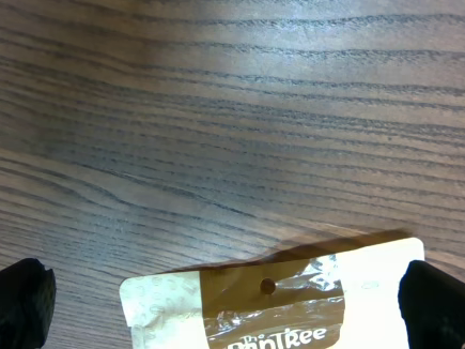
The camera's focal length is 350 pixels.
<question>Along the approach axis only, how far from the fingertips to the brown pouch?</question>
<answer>Approximately 5.2cm.</answer>
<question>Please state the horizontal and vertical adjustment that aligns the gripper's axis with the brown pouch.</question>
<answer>Right: 5.1cm / down: 6.8cm.</answer>
